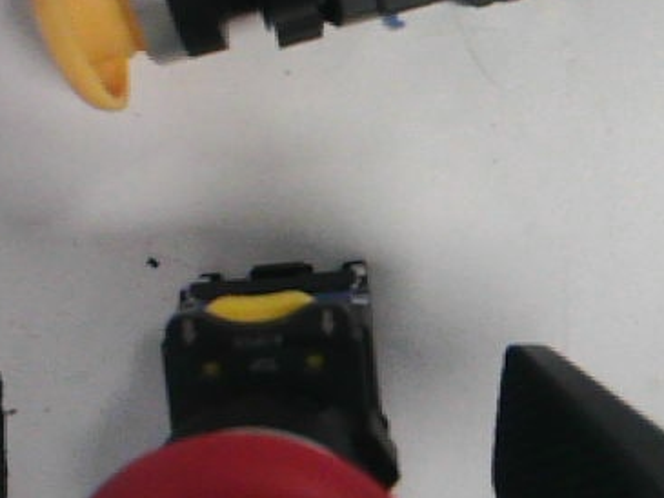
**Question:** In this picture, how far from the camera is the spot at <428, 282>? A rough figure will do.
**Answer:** 15 cm

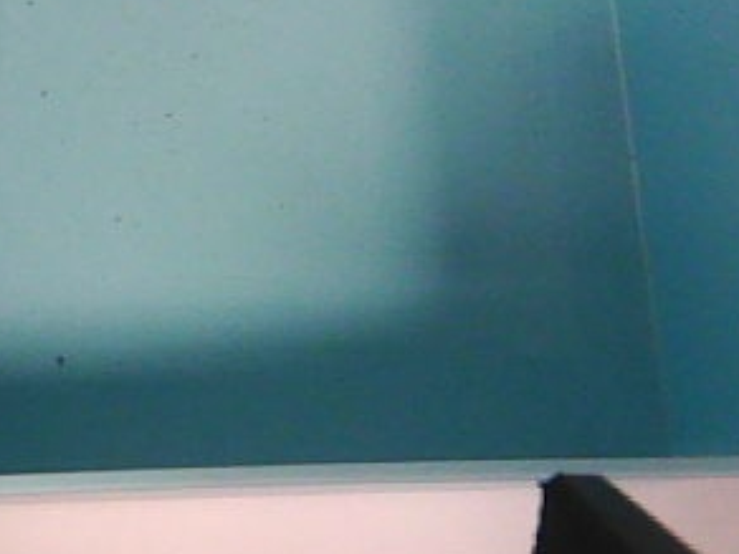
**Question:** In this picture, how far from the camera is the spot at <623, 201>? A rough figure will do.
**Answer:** 37 cm

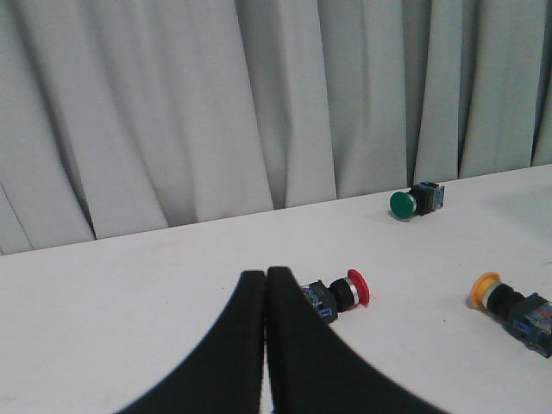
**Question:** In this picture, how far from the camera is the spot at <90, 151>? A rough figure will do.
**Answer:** 57 cm

